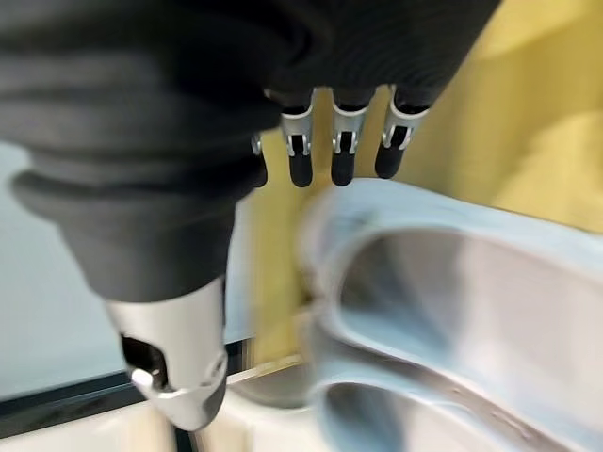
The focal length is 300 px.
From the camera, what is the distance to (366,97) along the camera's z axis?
0.12 m

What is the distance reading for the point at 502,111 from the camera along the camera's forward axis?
0.17m

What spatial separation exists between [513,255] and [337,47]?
16.4 centimetres

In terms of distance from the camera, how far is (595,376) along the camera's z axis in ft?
0.40

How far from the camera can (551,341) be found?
0.13m

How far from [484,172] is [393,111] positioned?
103 mm

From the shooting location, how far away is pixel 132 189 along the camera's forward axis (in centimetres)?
4.7

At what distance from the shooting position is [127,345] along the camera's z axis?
6.2cm

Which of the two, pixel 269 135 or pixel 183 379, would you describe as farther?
pixel 269 135

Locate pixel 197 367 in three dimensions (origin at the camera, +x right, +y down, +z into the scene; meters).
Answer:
(-0.021, 0.029, 0.067)

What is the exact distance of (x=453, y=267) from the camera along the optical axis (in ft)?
0.57

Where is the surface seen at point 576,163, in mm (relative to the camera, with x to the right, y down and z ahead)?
(138, -38, 140)

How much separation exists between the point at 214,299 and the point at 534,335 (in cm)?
15.7

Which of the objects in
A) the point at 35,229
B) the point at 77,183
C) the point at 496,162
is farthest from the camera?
the point at 35,229

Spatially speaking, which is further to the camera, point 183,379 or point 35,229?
point 35,229

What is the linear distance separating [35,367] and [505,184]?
0.35m

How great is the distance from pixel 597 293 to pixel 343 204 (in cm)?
13.1

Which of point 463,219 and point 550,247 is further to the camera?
point 463,219

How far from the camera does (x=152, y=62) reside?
3.8cm

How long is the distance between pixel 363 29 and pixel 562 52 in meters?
0.17

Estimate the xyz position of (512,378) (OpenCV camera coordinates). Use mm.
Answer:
(103, 64, 136)

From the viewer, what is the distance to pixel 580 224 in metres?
0.15

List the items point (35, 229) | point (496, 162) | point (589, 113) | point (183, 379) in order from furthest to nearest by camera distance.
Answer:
point (35, 229), point (496, 162), point (589, 113), point (183, 379)
